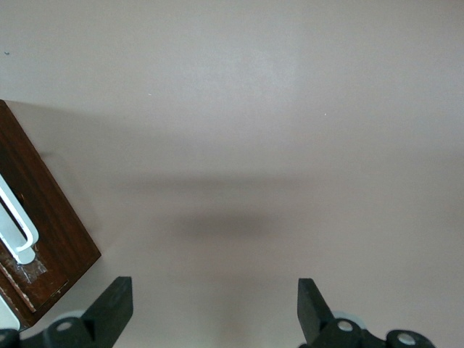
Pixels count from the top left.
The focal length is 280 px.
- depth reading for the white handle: 41 centimeters
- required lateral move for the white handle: left
